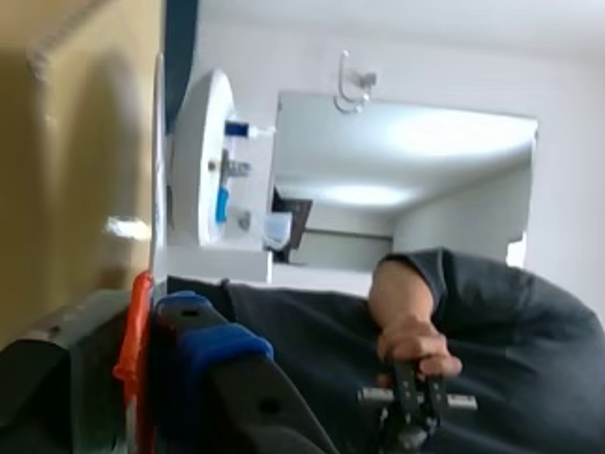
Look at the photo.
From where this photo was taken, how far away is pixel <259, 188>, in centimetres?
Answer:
267.5
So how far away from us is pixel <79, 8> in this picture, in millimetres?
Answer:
124
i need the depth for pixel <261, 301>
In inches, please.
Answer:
44.2
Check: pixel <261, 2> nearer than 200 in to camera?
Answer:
Yes.
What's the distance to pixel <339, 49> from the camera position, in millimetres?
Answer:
2806
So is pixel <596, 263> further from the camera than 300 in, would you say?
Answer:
No.
